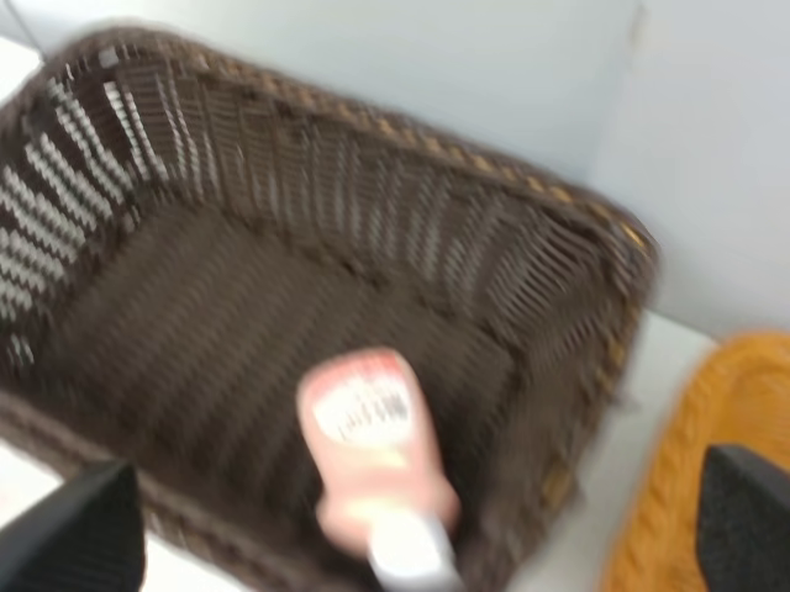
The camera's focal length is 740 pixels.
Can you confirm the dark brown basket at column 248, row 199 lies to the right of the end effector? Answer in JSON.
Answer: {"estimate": false}
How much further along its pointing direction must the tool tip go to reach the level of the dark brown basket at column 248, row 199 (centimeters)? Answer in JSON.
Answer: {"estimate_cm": 30.6}
